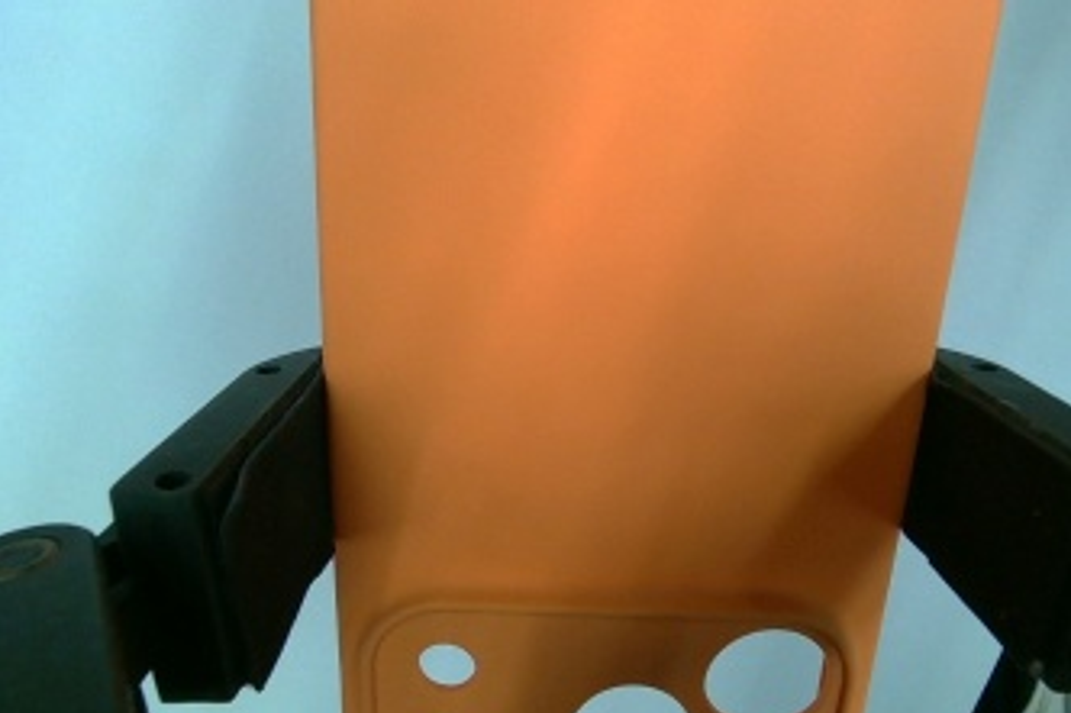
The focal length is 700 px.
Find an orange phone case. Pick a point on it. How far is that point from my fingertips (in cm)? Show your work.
Where the fingertips would meet: pixel (636, 399), depth ~ 11.2 cm
Orange phone case: pixel (643, 185), depth ~ 7.5 cm
Forward = object depth - fingertip depth = 7.5 - 11.2 = -3.7 cm
Right of the fingertips ~ -0.2 cm
Down from the fingertips ~ -2.4 cm
Total distance = sqrt(forward**2 + right**2 + down**2) = sqrt((-3.7)**2 + (-0.2)**2 + (-2.4)**2) = 4.4 cm
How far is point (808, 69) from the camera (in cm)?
7.3
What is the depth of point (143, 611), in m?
0.067
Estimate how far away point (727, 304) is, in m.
0.080
